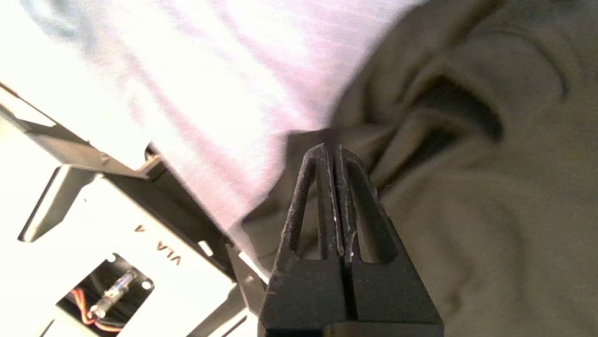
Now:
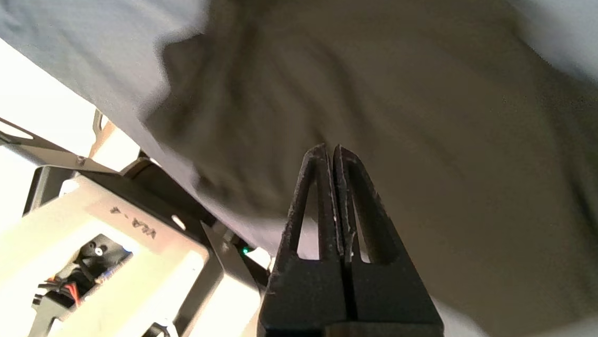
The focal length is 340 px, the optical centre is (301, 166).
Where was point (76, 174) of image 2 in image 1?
[98, 176]
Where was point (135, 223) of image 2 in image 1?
[160, 246]
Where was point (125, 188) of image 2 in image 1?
[151, 198]
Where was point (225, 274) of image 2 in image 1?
[247, 310]
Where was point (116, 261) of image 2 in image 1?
[128, 271]
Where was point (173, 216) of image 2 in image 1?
[201, 241]
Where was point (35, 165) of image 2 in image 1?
[56, 163]
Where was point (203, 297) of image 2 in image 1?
[218, 326]
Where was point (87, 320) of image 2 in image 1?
out of view
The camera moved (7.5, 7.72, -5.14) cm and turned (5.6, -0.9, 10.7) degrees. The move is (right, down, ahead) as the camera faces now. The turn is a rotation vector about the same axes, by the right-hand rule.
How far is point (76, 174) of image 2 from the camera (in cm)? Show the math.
Same point in image 1: (98, 176)
Lens distortion: small
Without the rotation = (98, 176) rotated by (-5.6, 0.9, -10.7) degrees = (111, 246)
Disparity in y = 246 - 174 = 72 px
Pixels from centre = 246 - 166 = 80 px
Depth = (focal length * move down - pixels from centre * move ahead) / disparity = (340 * 7.72 - 80 * (-5.14)) / 72 = (2624.8 - (-411.2)) / 72 = 3036 / 72 = 42.2 cm
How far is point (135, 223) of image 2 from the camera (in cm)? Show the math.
Same point in image 1: (160, 246)
Lens distortion: small
Without the rotation = (160, 246) rotated by (-5.6, 0.9, -10.7) degrees = (183, 307)
Disparity in y = 307 - 223 = 84 px
Pixels from centre = 307 - 166 = 141 px
Depth = (focal length * move down - pixels from centre * move ahead) / disparity = (340 * 7.72 - 141 * (-5.14)) / 84 = (2624.8 - (-724.74)) / 84 = 3349.54 / 84 = 39.9 cm
